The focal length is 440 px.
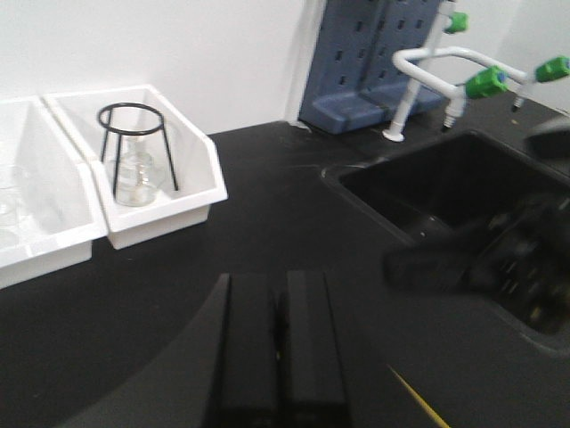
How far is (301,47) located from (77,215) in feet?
1.763

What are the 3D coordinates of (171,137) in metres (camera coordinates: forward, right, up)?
(0.639, -0.153, 0.085)

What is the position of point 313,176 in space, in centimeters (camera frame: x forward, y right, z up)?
(78.5, 6.5, 3.4)

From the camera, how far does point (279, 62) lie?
0.848 m

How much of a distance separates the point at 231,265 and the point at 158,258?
3.65 inches

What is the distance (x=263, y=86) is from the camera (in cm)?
85.9

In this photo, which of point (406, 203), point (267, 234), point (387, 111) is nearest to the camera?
point (267, 234)

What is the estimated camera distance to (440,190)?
1.146m

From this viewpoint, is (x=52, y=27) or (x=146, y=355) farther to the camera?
(x=52, y=27)

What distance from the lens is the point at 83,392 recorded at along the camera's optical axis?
0.410m

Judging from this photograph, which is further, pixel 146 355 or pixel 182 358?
pixel 146 355

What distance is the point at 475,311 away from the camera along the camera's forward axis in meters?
0.592

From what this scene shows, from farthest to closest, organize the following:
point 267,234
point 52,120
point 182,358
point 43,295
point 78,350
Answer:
point 267,234 → point 52,120 → point 43,295 → point 78,350 → point 182,358

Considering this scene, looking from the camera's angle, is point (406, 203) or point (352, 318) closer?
point (352, 318)

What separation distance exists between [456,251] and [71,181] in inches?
16.95

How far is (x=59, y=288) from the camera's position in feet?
1.625

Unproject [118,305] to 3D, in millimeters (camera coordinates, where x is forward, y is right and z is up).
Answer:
(493, -177, -122)

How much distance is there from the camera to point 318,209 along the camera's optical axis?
0.710 metres

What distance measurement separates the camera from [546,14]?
1.302m

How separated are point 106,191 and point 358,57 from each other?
64.7 cm

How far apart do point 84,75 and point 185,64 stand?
0.162 metres

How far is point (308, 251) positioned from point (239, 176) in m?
0.196

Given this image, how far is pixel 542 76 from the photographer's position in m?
0.814
